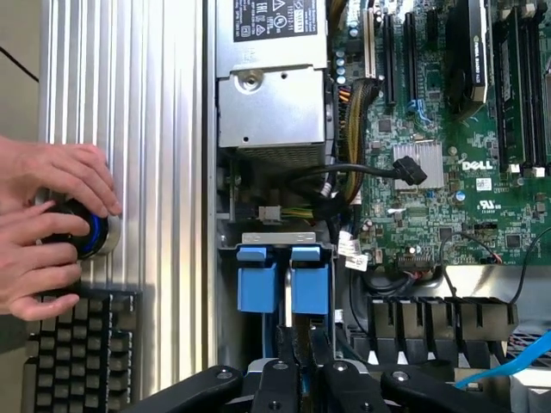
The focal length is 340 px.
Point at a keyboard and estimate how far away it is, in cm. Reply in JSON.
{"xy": [79, 367], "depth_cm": 35.0}
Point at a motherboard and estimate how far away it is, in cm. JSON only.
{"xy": [479, 191], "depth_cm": 31.7}
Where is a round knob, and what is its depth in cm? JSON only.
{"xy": [102, 238], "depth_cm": 37.0}
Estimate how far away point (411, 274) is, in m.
0.314
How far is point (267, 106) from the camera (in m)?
0.200
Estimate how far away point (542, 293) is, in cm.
31.4
